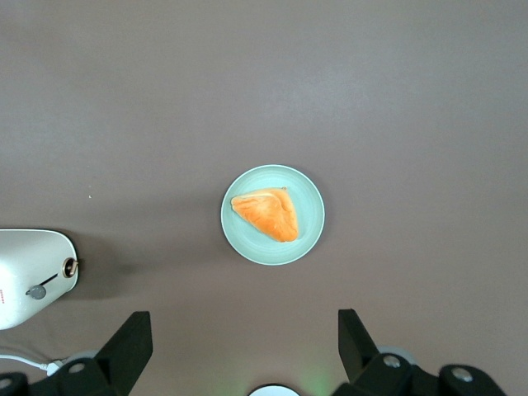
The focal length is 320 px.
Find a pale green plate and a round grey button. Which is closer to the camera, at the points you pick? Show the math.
Pale green plate: pixel (261, 249), depth ≈ 63.4 cm
Round grey button: pixel (37, 292), depth ≈ 51.2 cm
Compare the depths: 51.2 < 63.4
Answer: round grey button
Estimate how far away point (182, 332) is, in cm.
68.4
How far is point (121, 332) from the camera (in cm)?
11.9
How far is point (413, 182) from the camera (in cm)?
62.2
